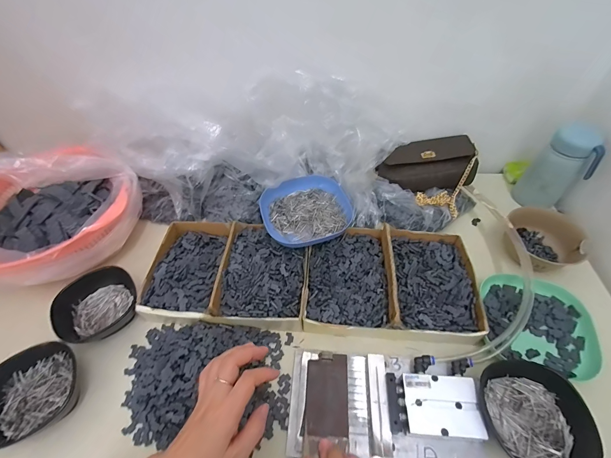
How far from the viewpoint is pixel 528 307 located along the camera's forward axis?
1.258ft

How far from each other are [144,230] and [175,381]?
302 millimetres

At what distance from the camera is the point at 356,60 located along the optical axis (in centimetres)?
61.7

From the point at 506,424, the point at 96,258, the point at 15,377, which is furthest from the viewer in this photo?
the point at 96,258

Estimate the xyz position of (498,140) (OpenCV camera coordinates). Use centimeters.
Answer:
(38.1, -17.4, 59.8)

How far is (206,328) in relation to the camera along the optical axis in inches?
16.24

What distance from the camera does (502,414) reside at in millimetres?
342

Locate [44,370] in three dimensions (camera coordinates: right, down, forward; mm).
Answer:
(-337, 183, 381)

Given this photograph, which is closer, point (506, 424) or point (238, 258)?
point (506, 424)

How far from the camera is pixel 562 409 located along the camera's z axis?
0.34 metres

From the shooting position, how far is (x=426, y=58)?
0.59 m

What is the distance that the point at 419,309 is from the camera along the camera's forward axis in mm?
412

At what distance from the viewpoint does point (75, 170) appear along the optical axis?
510mm

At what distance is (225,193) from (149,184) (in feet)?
0.53

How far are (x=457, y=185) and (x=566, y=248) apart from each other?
0.19 metres

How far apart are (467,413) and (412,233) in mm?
255

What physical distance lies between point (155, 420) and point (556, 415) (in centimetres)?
46.7

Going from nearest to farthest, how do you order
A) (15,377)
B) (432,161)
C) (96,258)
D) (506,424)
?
(506,424)
(15,377)
(96,258)
(432,161)

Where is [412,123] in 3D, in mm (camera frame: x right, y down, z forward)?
(217, -214, 614)

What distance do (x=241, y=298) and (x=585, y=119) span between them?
0.65m

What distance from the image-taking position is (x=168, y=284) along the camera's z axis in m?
0.45

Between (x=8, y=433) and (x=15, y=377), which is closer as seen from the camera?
(x=8, y=433)

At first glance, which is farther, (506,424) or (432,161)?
(432,161)
